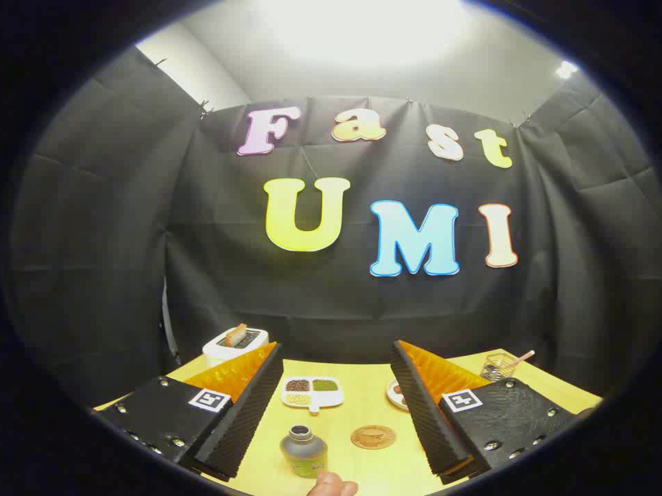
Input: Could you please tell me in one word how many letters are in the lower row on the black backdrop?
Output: Three
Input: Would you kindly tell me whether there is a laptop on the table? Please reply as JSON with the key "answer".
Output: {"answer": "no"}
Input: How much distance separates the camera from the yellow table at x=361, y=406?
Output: 15.5 in
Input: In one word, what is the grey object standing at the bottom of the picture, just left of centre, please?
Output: Bottle
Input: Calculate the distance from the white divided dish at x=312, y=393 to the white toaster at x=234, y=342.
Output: 9.4 in
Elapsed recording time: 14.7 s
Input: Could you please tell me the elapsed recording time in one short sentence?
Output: The elapsed recording time is 14.7 seconds.
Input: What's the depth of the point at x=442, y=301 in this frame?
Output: 29.2 in
